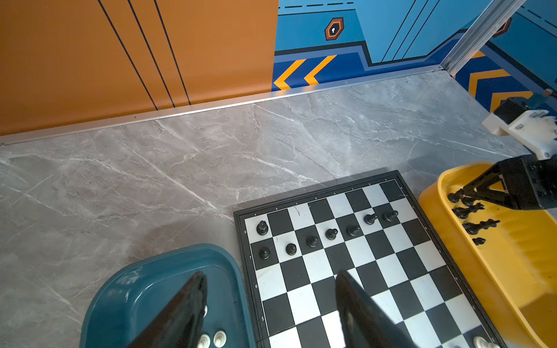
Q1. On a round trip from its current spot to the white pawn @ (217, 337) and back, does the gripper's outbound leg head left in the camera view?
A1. Yes.

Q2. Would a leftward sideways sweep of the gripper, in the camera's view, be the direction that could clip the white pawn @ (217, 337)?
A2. Yes.

